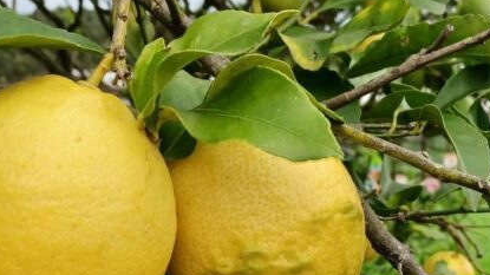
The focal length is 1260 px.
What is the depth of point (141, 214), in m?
0.467
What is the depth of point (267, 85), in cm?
46.3
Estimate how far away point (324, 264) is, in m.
0.525
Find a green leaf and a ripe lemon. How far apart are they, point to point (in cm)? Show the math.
Green leaf: at (262, 117), depth ≈ 46.1 cm
Ripe lemon: at (265, 242), depth ≈ 51.0 cm
Difference across the image ≈ 4.6 cm
Depth difference = 51.0 - 46.1 = 4.9 cm
Straight-line distance = √(difference across the image² + depth difference²) = √(4.6² + 4.9²) = 6.7 cm
